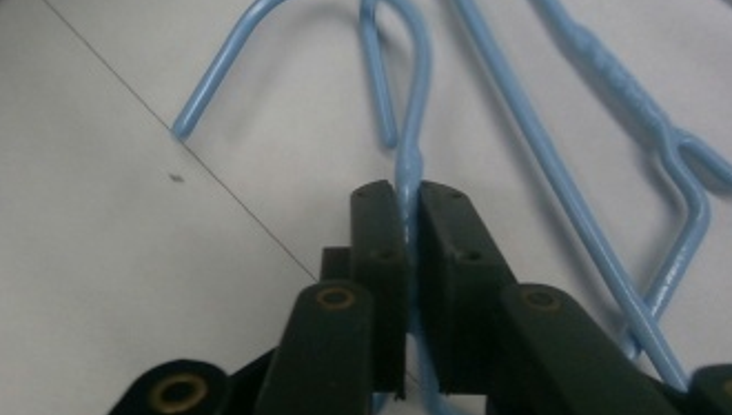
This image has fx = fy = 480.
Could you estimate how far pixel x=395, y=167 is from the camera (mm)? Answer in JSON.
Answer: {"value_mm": 118}
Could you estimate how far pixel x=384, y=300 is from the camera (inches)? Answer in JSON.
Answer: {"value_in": 2.8}
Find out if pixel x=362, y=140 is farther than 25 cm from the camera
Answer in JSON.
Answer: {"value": false}
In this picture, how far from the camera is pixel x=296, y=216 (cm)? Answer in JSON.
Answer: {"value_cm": 12.0}
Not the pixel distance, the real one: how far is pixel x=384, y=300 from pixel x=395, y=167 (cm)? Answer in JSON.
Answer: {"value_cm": 5.4}
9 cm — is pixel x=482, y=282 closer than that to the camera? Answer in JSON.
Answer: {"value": true}
